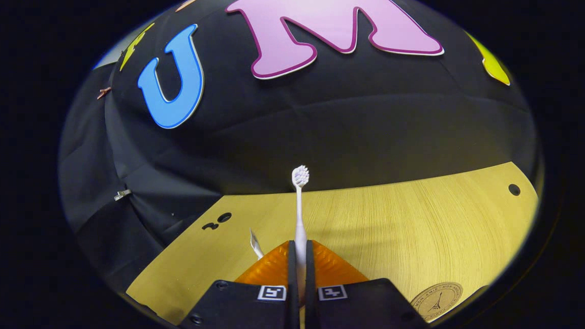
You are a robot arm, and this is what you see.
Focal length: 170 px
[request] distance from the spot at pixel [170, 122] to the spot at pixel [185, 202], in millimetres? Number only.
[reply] 405
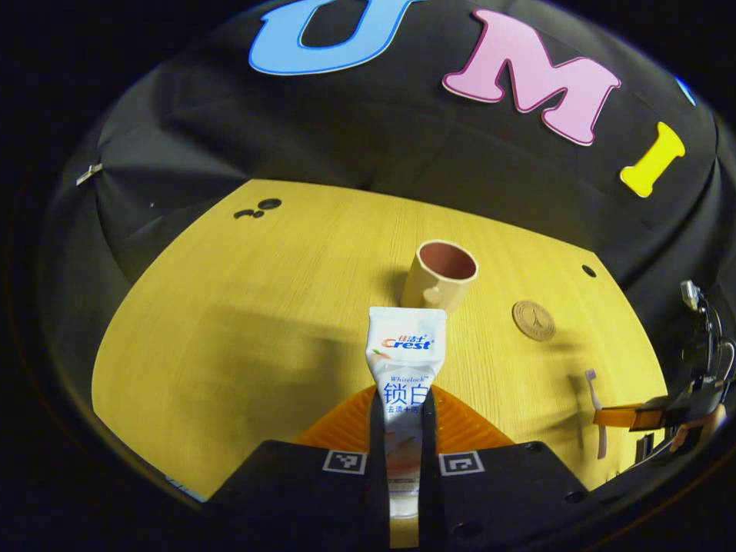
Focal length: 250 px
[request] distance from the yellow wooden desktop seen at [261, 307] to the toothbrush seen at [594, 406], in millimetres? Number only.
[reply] 528
